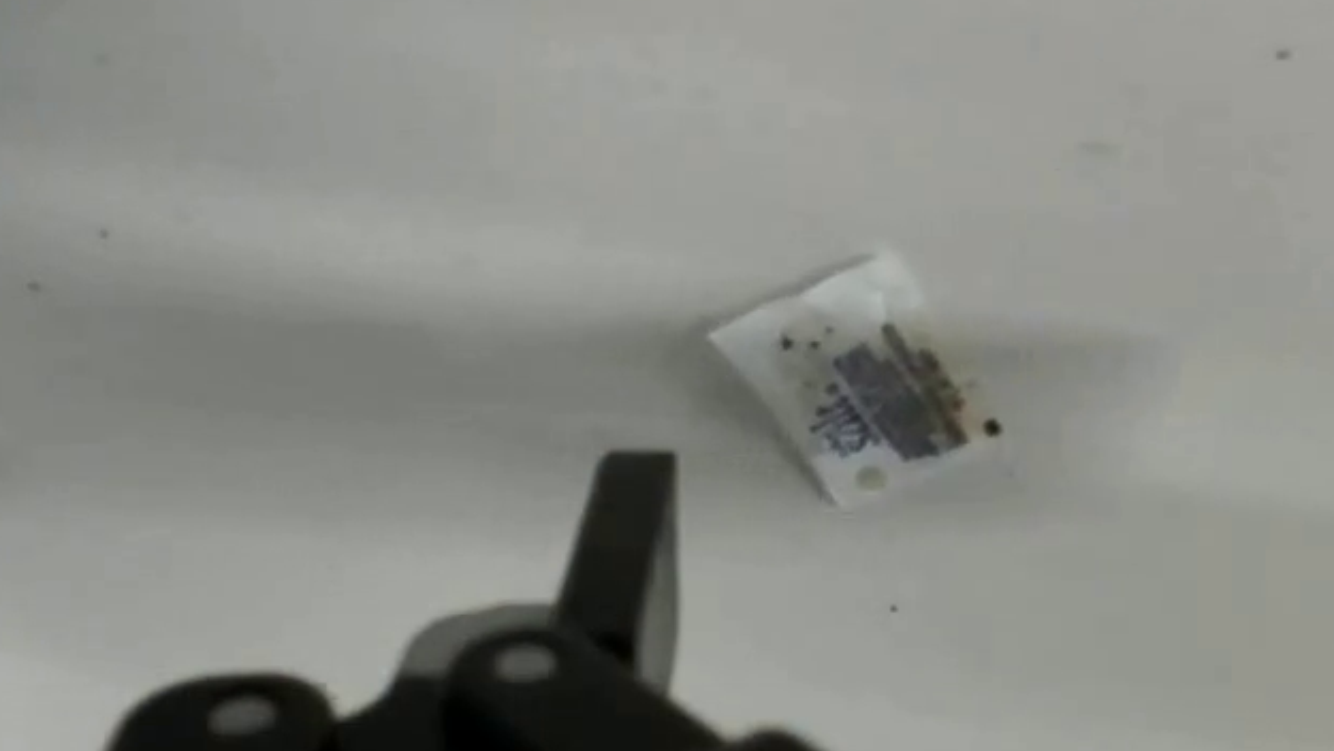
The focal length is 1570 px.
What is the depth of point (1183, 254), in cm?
19.3
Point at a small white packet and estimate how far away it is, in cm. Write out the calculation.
Location: (878, 414)
Edge pixels: (784, 430), (933, 342)
Span in pixels = √((933 - 784)² + (430 - 342)²) = 173 px
True span ≈ 2.4 cm
Distance from the camera = focal length · true span / span in pixels = 1570 · 2.4 / 173 = 21.8 cm
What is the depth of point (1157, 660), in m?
0.243
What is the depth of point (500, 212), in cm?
19.1
